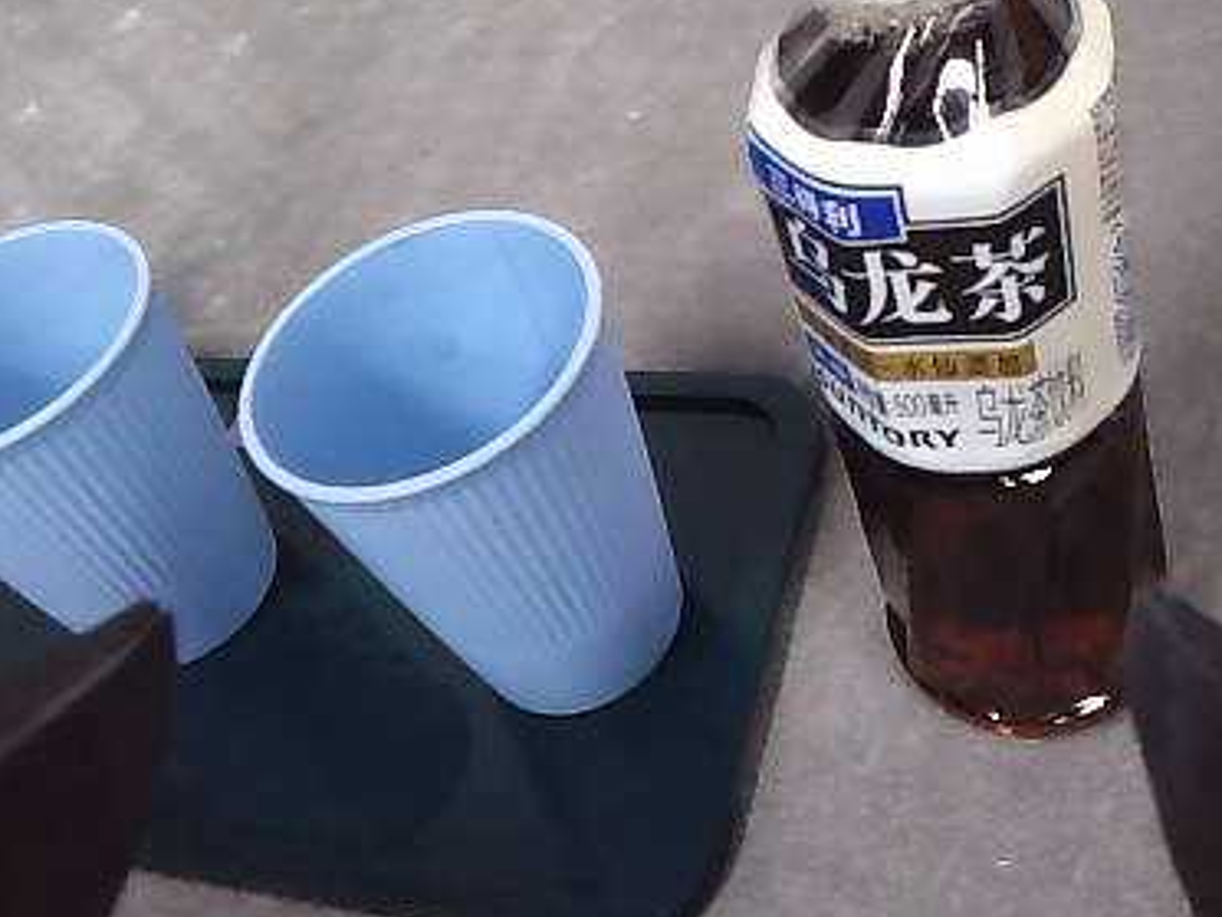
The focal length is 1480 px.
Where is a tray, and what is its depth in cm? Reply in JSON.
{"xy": [343, 767], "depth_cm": 37.2}
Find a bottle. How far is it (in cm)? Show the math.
Position in the image: (934, 152)
Endpoints: (792, 281), (1125, 248)
Apparent size = √((1125 − 792)² + (281 − 248)²) = 335 px
Physical size ≈ 5.5 cm
Depth = focal length × physical size / apparent size = 1480 × 5.5 / 335 = 24.3 cm
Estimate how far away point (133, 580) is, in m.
0.380
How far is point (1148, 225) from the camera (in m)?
0.431
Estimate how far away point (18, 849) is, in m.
0.097
